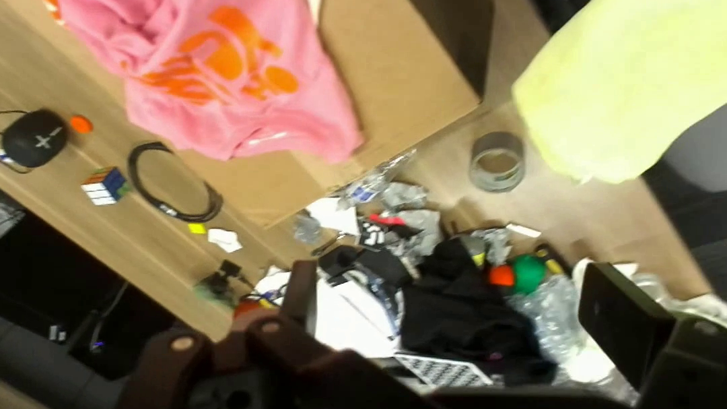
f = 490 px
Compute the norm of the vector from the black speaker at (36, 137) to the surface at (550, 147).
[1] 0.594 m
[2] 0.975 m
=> [2]
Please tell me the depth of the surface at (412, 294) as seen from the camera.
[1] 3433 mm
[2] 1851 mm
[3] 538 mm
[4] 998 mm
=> [4]
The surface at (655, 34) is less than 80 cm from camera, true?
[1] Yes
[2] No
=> [1]
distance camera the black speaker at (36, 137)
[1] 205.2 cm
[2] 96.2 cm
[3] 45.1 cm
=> [2]
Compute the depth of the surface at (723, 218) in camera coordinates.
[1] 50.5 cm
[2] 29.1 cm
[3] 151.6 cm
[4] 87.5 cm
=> [3]
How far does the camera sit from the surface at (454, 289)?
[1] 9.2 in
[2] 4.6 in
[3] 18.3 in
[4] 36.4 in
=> [4]
